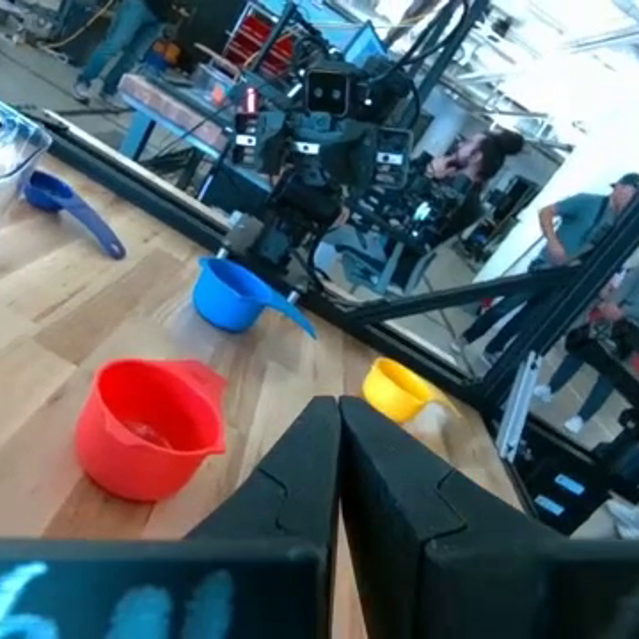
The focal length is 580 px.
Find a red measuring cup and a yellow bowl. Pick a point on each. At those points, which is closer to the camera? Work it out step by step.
Red measuring cup: at (121, 451), depth: about 29.7 cm
Yellow bowl: at (398, 391), depth: about 60.2 cm
Compare the depths: 29.7 < 60.2
Closer: red measuring cup
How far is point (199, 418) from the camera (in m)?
0.356
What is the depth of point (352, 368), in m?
0.681
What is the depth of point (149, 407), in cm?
36.1
